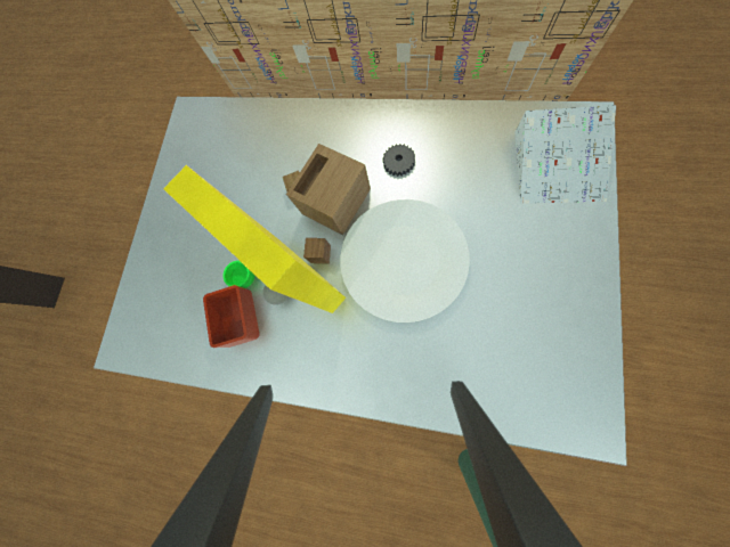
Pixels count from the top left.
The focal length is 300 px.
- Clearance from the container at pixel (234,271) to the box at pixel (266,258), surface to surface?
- 3.2 centimetres
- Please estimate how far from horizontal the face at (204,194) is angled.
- 0°
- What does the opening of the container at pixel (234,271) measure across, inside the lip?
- 3.9 centimetres
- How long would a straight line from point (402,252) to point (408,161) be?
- 16.0 centimetres
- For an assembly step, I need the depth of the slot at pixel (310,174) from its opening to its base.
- 2.5 centimetres
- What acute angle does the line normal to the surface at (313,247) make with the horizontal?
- 90°
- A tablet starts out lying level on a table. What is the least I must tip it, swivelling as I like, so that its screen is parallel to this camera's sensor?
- 15°
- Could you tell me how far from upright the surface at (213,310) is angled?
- 1°
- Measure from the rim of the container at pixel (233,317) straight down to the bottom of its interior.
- 3.6 centimetres
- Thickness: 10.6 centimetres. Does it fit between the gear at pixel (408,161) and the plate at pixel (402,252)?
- No
